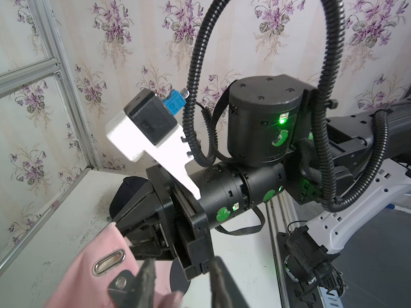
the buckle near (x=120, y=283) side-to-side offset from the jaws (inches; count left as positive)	+1.8
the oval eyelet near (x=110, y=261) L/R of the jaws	left
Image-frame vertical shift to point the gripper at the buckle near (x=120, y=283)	down
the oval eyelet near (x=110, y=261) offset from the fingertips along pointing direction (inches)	1.5
